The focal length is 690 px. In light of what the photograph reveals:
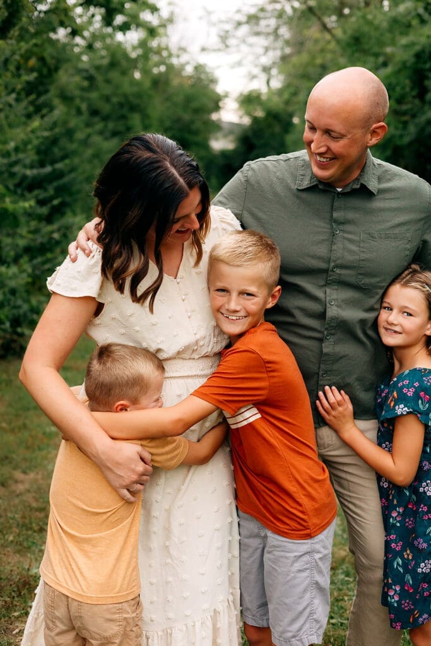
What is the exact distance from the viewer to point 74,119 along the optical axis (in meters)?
13.1

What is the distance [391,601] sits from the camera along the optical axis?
2672 millimetres

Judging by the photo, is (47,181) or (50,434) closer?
(50,434)

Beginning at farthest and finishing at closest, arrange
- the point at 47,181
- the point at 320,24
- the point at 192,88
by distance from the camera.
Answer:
the point at 192,88 → the point at 320,24 → the point at 47,181

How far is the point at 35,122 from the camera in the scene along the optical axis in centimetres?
875

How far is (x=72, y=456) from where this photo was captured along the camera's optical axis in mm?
2293

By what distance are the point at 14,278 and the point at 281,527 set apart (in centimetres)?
613

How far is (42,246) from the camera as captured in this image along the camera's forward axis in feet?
33.7

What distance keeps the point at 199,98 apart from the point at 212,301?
24796mm

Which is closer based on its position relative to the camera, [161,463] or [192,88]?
[161,463]

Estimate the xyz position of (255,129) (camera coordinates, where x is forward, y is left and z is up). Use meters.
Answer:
(26.53, -1.55, 7.45)

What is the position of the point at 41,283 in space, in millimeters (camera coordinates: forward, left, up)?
(9859, 2476, 563)

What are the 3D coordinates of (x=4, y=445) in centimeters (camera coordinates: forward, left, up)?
(630, 193, -111)

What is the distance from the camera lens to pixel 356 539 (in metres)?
2.84

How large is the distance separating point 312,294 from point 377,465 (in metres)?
0.72

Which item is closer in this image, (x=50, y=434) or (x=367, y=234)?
(x=367, y=234)

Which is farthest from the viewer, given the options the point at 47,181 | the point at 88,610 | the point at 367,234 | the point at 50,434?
the point at 47,181

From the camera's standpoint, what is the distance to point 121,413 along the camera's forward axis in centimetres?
223

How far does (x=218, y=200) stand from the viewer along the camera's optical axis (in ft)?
9.50

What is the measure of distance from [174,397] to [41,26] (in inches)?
223

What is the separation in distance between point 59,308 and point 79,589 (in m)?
0.90

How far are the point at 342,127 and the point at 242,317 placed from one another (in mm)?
799

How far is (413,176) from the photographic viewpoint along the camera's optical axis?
111 inches
